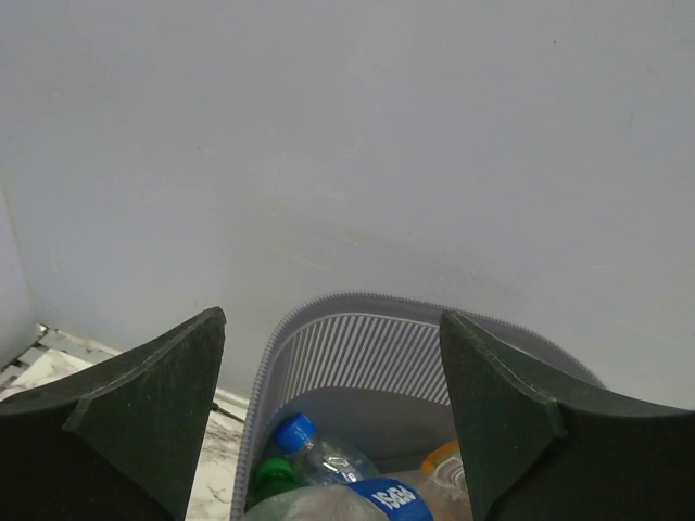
Where is the blue-capped bottle at (324, 460) left-right relative to the gripper fingers, and how far? Use centimetres.
Answer: 1.4cm to the left
From the camera, how far is the blue-capped bottle at (324, 460)? Use centimetres.
Answer: 32.8cm
